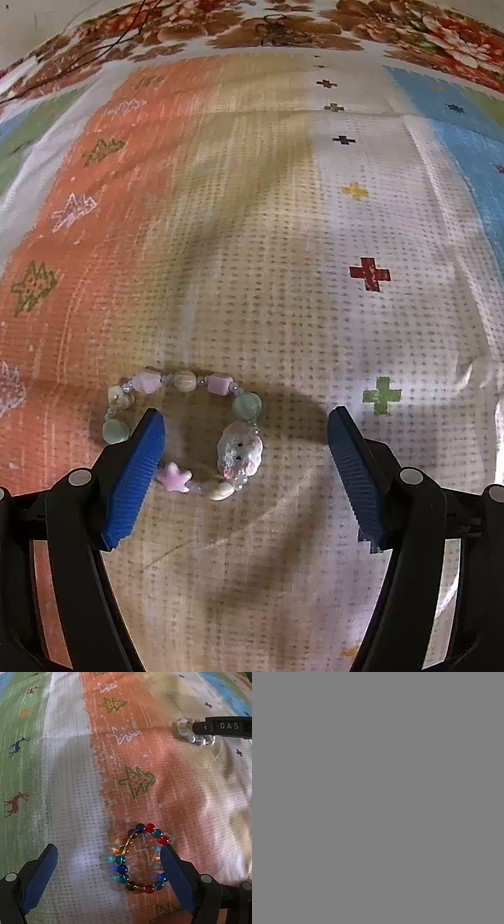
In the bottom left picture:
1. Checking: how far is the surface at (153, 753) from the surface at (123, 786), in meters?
0.060 meters
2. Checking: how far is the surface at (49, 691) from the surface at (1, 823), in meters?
0.242 meters
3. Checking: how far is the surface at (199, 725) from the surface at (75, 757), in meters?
0.164 meters
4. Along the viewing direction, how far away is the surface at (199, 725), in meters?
0.179 meters
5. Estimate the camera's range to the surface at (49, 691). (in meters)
0.220 meters
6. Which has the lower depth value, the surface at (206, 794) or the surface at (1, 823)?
The surface at (1, 823)
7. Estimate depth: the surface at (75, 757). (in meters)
0.173 meters
